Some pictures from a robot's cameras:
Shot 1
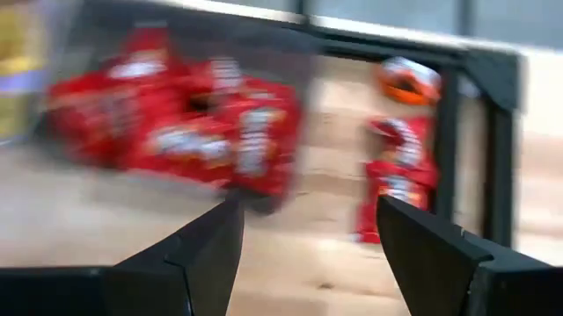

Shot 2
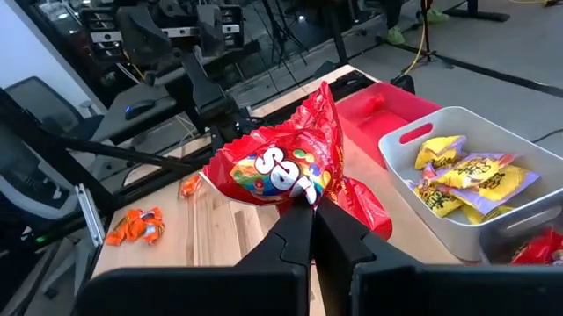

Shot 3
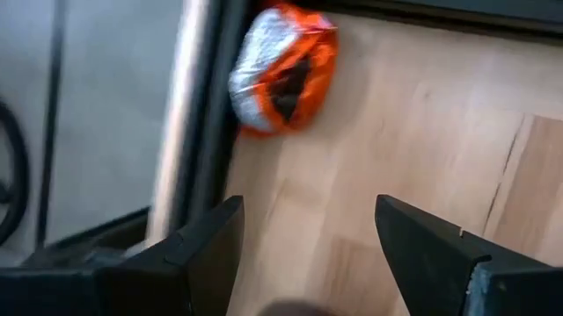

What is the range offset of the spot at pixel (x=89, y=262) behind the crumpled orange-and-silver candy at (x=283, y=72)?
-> 24 millimetres
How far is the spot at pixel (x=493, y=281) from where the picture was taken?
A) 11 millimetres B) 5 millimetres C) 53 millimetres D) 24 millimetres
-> C) 53 millimetres
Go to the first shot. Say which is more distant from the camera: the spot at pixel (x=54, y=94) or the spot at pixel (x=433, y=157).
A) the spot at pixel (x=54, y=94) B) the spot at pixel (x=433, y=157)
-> B) the spot at pixel (x=433, y=157)
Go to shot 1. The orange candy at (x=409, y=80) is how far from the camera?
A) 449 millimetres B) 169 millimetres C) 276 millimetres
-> C) 276 millimetres
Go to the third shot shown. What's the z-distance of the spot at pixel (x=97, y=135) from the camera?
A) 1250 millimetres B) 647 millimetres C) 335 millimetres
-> A) 1250 millimetres
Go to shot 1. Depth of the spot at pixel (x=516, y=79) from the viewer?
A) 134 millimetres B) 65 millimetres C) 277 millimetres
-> C) 277 millimetres
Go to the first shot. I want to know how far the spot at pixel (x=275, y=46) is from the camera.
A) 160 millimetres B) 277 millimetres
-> B) 277 millimetres
